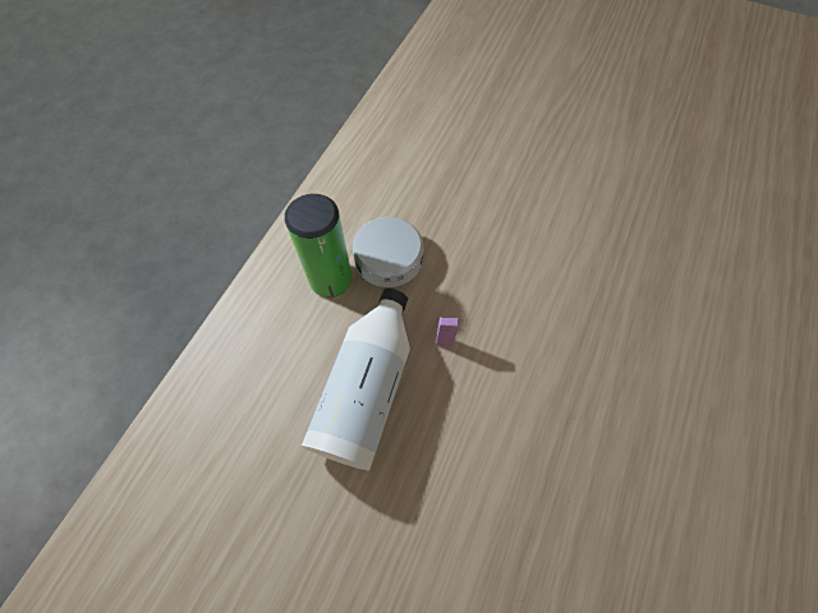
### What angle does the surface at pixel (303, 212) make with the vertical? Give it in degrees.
90

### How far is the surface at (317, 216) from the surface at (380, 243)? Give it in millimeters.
118

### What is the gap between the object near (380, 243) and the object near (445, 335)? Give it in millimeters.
78

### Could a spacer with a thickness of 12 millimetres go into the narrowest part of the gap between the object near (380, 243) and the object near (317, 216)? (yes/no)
no

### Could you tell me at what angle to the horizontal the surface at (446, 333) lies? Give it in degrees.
90

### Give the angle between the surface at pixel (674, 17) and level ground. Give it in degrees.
0

